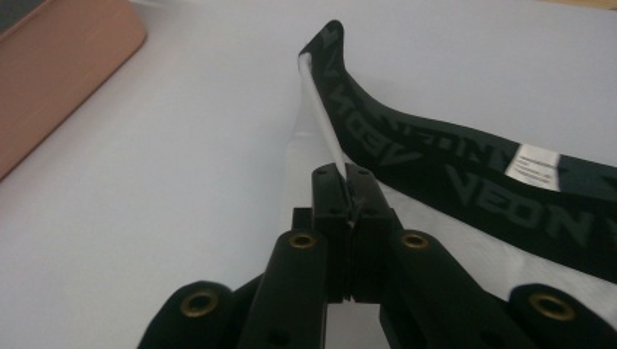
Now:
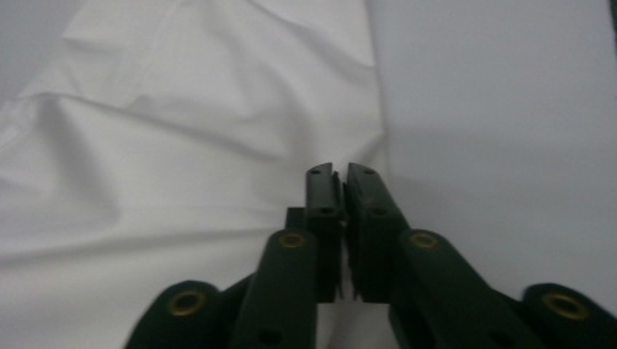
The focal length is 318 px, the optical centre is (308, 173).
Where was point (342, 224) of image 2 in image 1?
on the gripper
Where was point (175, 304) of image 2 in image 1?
on the gripper
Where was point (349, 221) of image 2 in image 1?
on the gripper
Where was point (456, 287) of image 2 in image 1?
on the gripper
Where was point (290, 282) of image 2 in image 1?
on the gripper
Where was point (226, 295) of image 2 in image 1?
on the gripper
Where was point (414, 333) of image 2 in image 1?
on the gripper
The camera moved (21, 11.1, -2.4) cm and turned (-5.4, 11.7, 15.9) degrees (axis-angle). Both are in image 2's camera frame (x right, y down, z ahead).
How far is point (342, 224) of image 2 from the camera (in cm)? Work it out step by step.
Same point in image 1: it moves with the camera, so can't triangulate
Depth ≈ 8.1 cm
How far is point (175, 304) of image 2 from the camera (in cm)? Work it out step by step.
Same point in image 1: it moves with the camera, so can't triangulate
Depth ≈ 5.9 cm
